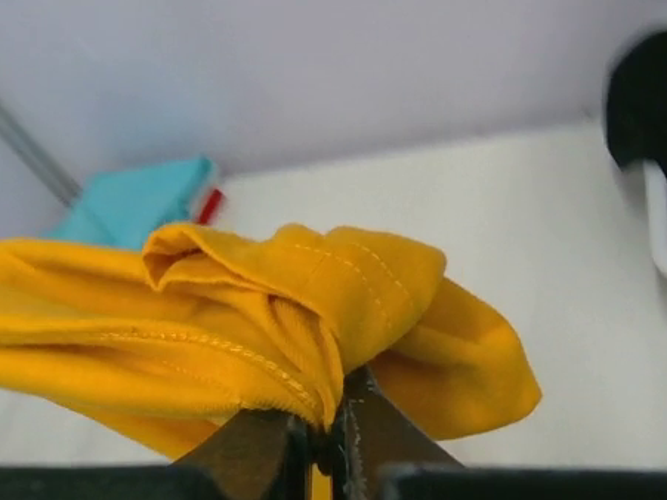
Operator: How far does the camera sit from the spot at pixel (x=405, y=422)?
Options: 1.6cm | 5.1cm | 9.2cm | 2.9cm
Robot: 9.2cm
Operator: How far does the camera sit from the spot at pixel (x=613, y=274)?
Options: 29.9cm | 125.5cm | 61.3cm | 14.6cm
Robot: 61.3cm
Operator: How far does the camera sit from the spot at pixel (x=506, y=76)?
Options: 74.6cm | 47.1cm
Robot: 74.6cm
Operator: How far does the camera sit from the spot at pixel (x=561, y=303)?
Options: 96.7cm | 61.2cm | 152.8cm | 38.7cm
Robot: 61.2cm
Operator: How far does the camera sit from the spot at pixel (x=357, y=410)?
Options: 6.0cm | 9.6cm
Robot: 9.6cm
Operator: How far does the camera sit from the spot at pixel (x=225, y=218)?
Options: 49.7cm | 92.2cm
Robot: 92.2cm
